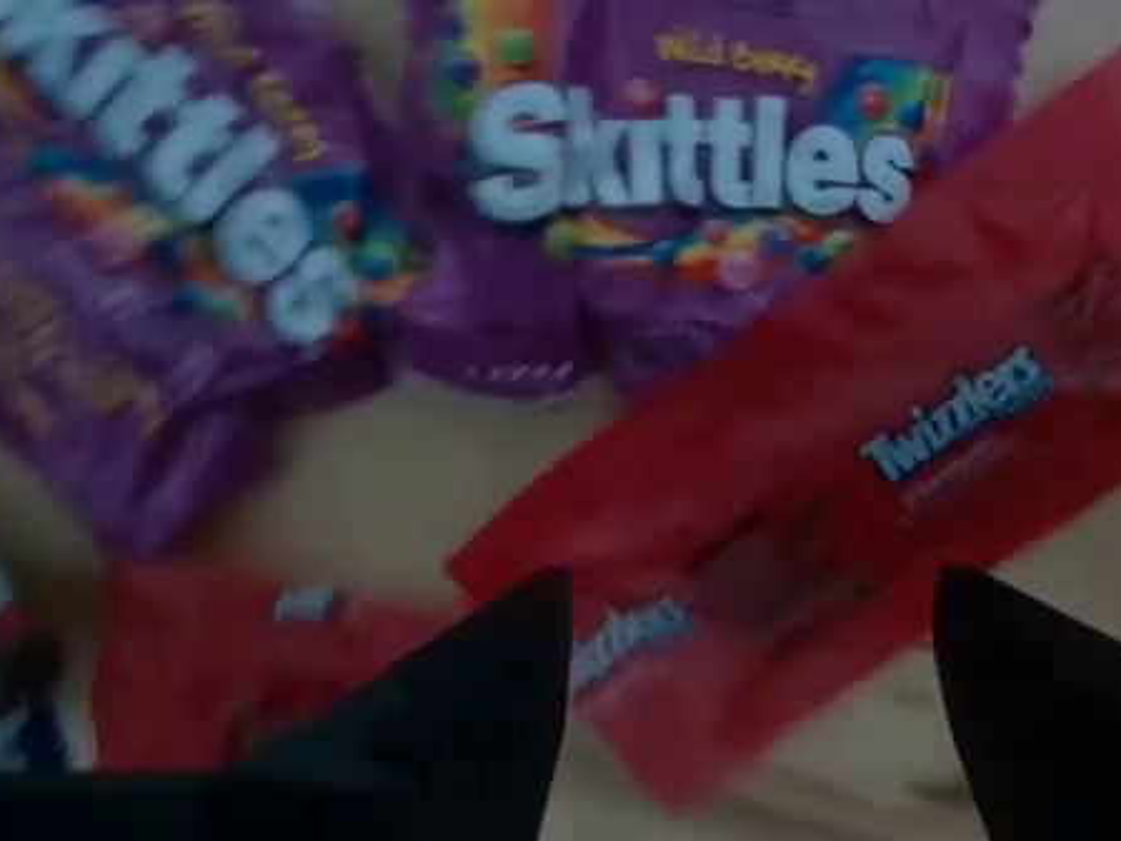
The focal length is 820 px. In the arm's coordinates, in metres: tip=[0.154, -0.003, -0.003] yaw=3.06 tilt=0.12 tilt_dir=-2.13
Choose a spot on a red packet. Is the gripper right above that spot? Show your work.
Red packet: at (904, 476)
Going straight down, the gripper lands at: (735, 582)
Gap right in the image ≈ 0.023 m
Gap up in the image ≈ 0.015 m
Image right, in the arm's axes = (cos(yaw), sin(yaw)) = (cos(3.06), sin(3.06)) = (-0.997, 0.082)
Image up, in the arm's axes = (-sin(yaw), cos(yaw)) = (-0.082, -0.997)
Move = gap right × image right + gap up × image up = 0.023 × (-0.997, 0.082) + 0.015 × (-0.082, -0.997) = (-0.024, -0.013) m
Goal = tip + move = (0.154, -0.003) + (-0.024, -0.013) = (0.130, -0.016) m
Distance to move = √((-0.024)² + (-0.013)²) = 0.027 m
Lined up (within 0.02 m)? 0.027 ≥ 0.02, so no
